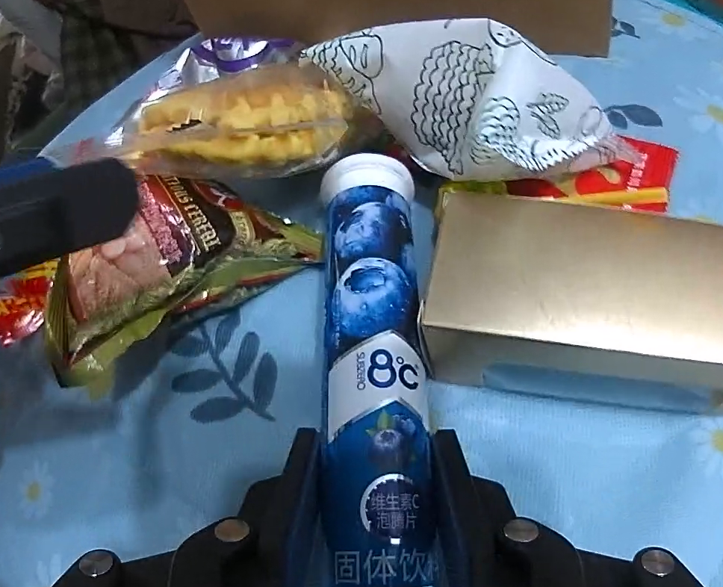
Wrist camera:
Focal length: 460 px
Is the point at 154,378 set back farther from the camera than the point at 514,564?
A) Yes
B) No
A

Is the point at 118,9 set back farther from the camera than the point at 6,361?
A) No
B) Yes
B

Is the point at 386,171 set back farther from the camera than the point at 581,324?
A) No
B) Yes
B

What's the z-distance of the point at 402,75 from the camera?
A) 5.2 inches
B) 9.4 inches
A

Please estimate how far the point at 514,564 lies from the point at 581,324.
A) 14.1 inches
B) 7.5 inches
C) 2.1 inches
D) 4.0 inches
C

